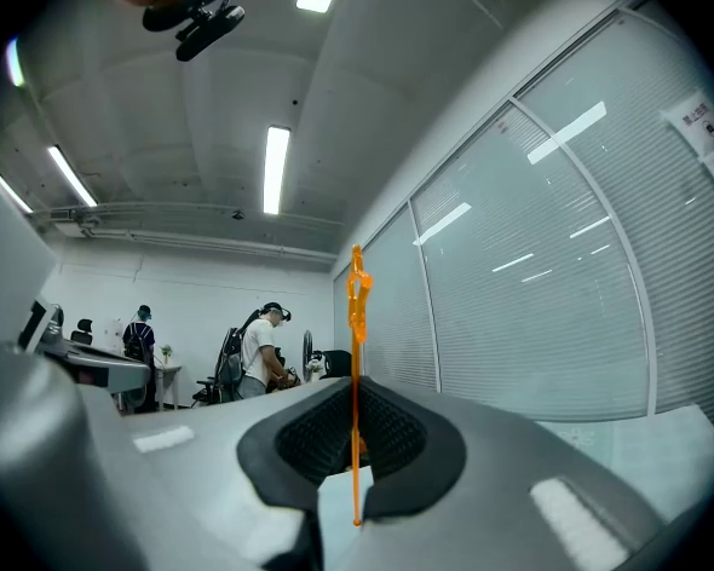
Q: Estimate depth: the spot at (370, 155).
A: 2.3 m.
Q: Determine whether the spot at (456, 188) is positioned at a distance of less than 1.8 m from the camera.
A: Yes.
Q: The spot at (398, 367) or the spot at (349, 197), which one's closer?
A: The spot at (398, 367).
Q: Estimate how far from the lens the spot at (303, 176) is.
A: 2.6 m.
Q: What's the straight distance from the spot at (323, 197) over to the spot at (398, 367)?
A: 3.0 m.
Q: Camera distance of the spot at (293, 163)?
A: 2.4 m.
Q: what depth is the spot at (323, 197) at
A: 3.1 m.
